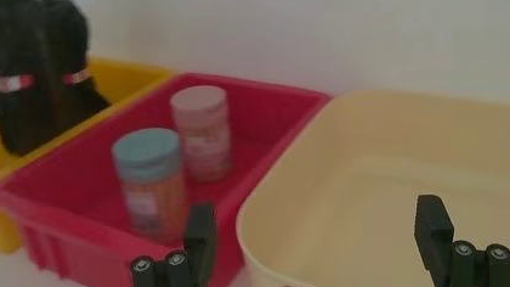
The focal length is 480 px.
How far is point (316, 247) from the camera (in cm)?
37.9
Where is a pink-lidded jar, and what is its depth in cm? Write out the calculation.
Position in the image: (199, 108)
Edge pixels: (196, 86), (208, 180)
Span in pixels = √((208 - 196)² + (180 - 86)²) = 95 px
Real span ≈ 8.8 cm
Depth = focal length · real span / span in pixels = 480 · 8.8 / 95 = 44.5 cm
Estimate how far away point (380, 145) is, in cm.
46.3
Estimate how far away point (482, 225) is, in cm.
39.0
